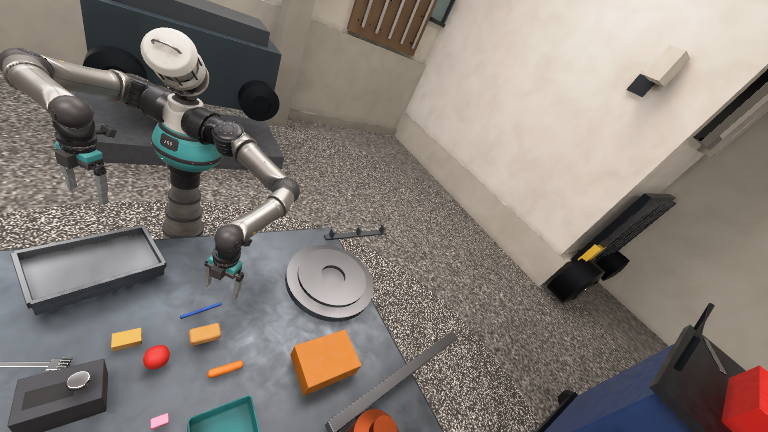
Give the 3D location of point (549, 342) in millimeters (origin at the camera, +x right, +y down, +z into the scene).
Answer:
(1568, 1198, 2806)

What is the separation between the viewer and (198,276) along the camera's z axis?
3.305 feet

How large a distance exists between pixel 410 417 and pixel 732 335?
14.618 feet

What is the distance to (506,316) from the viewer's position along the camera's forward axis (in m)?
2.839

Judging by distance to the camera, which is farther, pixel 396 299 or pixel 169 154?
pixel 396 299

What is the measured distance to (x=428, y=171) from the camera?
476.9 centimetres

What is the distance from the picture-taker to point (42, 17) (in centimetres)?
254.2

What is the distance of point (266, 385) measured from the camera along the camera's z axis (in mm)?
846

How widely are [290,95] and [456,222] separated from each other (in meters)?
2.635

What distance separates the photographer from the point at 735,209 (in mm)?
3204

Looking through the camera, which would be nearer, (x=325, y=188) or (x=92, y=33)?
(x=92, y=33)

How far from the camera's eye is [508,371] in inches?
92.27

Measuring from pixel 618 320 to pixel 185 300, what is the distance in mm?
4541

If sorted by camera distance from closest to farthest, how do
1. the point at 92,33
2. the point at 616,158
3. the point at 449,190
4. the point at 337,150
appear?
the point at 92,33, the point at 616,158, the point at 337,150, the point at 449,190

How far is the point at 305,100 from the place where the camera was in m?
4.175

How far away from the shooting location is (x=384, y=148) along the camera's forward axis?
4.752 m

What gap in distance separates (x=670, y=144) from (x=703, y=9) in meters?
1.065

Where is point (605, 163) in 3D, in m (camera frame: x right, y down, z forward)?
(2.201, -0.522, 2.944)

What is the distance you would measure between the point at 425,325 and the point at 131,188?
2.465 meters

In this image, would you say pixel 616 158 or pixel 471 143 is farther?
pixel 471 143

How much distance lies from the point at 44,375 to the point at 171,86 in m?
0.784

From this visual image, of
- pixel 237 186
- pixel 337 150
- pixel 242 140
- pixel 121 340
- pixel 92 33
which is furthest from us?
pixel 337 150

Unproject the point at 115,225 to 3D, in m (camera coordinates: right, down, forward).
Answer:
(-1.758, 0.062, 1.940)
